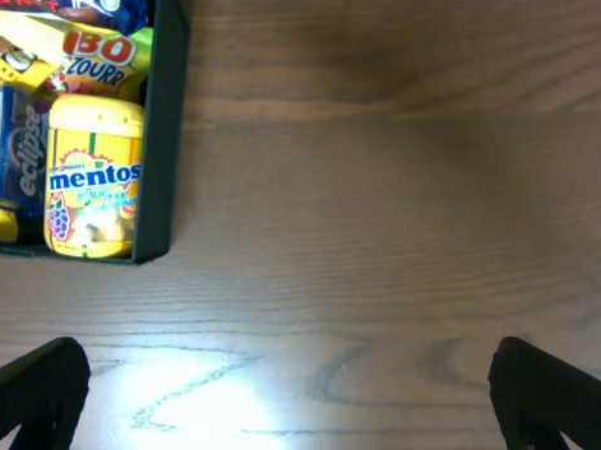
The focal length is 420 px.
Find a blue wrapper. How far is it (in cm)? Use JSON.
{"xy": [17, 114], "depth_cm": 25.8}
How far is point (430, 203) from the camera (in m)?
0.334
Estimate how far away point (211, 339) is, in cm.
32.5
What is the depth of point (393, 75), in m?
0.332
